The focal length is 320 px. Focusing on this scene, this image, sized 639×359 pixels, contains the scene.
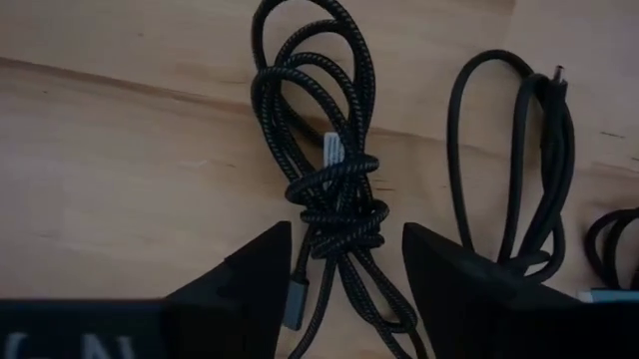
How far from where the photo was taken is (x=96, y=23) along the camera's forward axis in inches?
6.25

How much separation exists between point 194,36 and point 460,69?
0.458 feet

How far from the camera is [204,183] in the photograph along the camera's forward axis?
17.5 cm

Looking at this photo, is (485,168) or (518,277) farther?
(485,168)

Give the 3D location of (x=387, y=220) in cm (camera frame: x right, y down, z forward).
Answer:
(3.8, 2.2, 18.4)

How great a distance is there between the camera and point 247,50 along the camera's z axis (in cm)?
16.5

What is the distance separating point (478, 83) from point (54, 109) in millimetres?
223

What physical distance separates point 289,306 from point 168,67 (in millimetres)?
143

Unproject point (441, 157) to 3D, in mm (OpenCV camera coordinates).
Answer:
(67, -14, 179)

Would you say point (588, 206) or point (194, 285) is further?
point (588, 206)

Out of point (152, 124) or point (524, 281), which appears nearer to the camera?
point (524, 281)

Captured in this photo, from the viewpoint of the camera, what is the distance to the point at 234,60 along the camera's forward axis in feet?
0.542

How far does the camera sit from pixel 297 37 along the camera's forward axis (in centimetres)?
15.2

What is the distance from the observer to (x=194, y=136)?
170 mm

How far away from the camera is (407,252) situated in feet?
0.333

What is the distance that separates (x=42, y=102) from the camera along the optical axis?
164 mm

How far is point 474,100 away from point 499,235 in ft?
0.264
